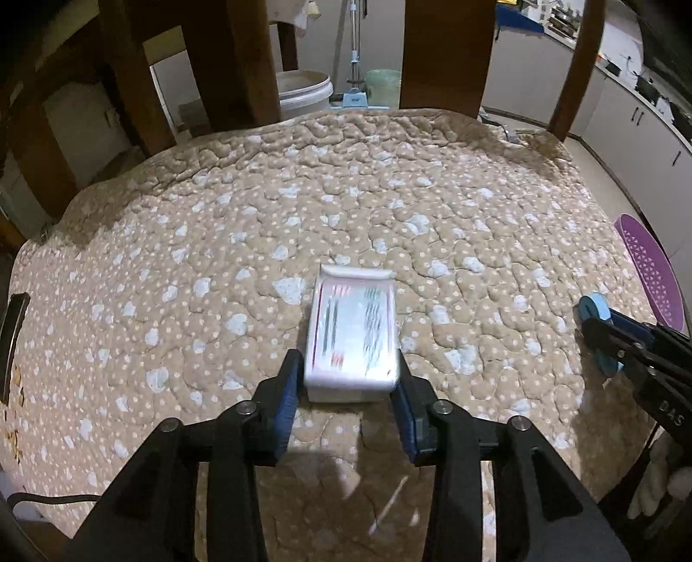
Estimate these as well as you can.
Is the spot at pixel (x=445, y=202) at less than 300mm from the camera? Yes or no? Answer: Yes
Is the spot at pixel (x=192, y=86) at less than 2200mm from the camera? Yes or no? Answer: Yes
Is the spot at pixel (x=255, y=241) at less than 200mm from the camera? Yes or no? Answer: Yes
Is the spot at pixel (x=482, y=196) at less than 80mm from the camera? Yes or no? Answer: No
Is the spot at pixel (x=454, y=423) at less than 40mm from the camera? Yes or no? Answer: No
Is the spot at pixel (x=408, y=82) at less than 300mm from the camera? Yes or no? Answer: Yes
